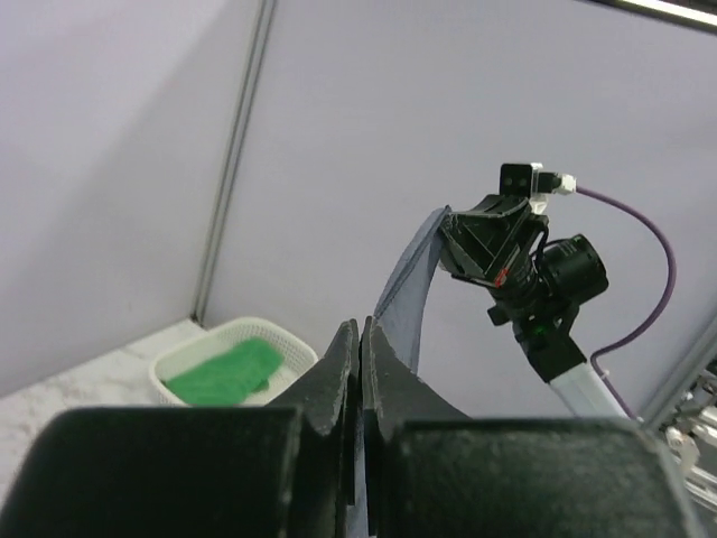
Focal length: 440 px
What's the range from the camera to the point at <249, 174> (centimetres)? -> 104.7 centimetres
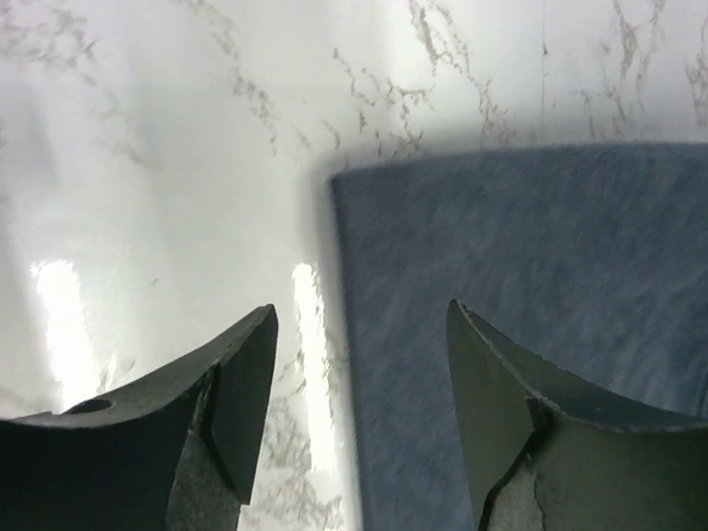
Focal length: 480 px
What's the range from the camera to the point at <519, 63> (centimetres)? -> 26.4 centimetres
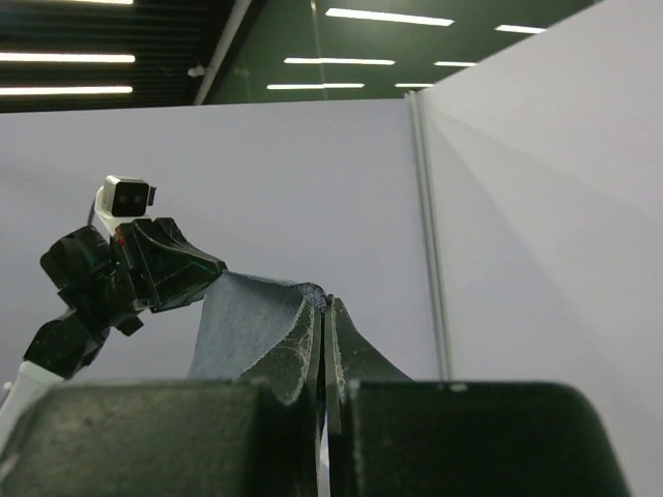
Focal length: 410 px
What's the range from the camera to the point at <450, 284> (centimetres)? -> 103.9 centimetres
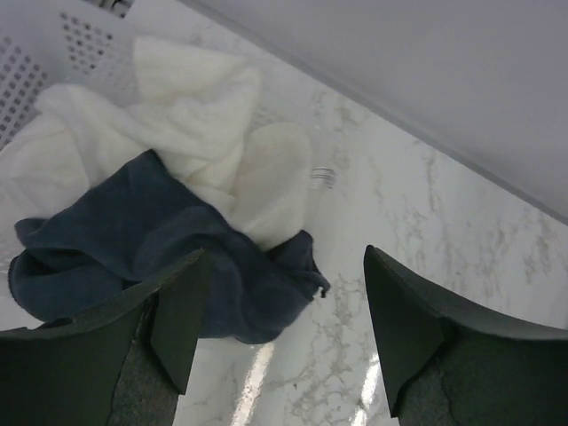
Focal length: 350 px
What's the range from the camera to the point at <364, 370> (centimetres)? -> 48.1 centimetres
